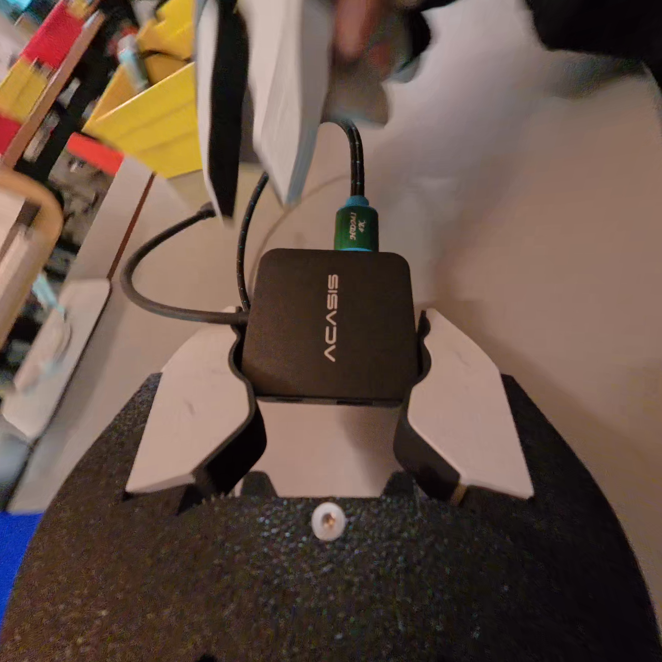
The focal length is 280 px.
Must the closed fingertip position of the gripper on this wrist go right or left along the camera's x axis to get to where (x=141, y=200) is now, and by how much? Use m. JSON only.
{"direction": "left", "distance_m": 0.322}

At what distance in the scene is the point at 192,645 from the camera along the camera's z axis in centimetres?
3.7

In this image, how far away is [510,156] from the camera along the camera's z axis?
193 millimetres

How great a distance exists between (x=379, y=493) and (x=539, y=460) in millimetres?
118

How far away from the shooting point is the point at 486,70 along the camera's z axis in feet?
0.74

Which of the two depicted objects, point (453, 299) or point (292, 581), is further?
point (453, 299)

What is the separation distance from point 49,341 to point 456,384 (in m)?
0.57

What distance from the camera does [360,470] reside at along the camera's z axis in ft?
0.55

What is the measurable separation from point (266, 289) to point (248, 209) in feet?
0.67

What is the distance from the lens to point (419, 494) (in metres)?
0.11

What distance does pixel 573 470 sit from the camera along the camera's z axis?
6.1cm

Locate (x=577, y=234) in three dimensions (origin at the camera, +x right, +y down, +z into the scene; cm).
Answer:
(14.0, -5.5, 15.8)

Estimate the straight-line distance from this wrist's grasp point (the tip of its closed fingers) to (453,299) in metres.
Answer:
0.09

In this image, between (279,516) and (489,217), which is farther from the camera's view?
(489,217)

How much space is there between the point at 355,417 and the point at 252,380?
0.11 metres

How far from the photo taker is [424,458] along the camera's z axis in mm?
68

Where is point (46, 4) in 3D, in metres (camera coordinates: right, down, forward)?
(-3.911, -4.489, 3.816)

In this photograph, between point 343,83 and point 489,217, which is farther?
point 489,217

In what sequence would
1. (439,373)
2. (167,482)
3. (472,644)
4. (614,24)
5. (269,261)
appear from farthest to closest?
1. (614,24)
2. (269,261)
3. (439,373)
4. (167,482)
5. (472,644)

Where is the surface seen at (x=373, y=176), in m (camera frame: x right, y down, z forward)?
(0.038, -0.136, 0.245)

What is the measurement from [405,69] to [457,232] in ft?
0.32

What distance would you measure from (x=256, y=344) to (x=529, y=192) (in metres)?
0.20

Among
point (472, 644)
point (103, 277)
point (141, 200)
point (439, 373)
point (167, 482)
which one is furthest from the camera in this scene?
point (141, 200)

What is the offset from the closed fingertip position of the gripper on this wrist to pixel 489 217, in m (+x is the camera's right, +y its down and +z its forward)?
(0.106, -0.065, 0.042)

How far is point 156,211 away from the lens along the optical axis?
16.83 inches

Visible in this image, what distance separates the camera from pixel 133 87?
40.3cm

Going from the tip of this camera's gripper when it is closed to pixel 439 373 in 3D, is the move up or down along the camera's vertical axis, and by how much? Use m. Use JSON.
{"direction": "down", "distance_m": 0.024}
